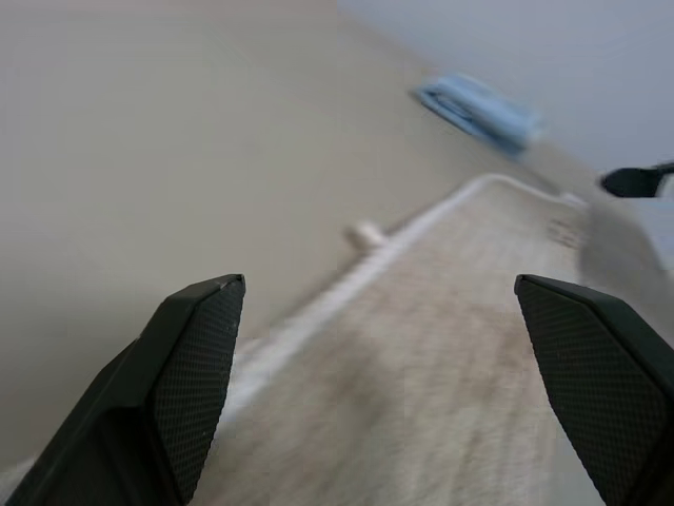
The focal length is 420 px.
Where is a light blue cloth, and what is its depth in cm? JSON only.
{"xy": [467, 102], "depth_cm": 57.9}
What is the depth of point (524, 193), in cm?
50.0
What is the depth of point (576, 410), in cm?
7.8
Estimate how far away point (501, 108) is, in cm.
58.4
